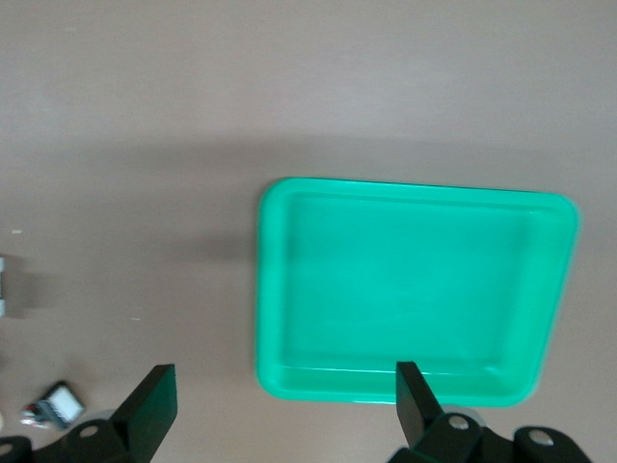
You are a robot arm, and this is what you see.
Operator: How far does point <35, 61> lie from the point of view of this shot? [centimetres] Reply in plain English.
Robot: The z-distance from the camera to point <35, 61> is 35.9 centimetres.
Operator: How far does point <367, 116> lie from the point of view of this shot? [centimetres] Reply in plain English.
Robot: The z-distance from the camera to point <367, 116> is 37.6 centimetres.
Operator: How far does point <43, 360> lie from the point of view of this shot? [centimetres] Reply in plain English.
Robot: The z-distance from the camera to point <43, 360> is 45.2 centimetres.
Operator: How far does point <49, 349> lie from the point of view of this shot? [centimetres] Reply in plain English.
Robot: The z-distance from the camera to point <49, 349> is 44.8 centimetres.
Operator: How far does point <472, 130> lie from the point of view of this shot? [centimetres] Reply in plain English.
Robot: The z-distance from the camera to point <472, 130> is 38.1 centimetres.
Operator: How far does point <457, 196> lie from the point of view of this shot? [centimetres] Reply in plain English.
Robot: The z-distance from the camera to point <457, 196> is 38.2 centimetres.
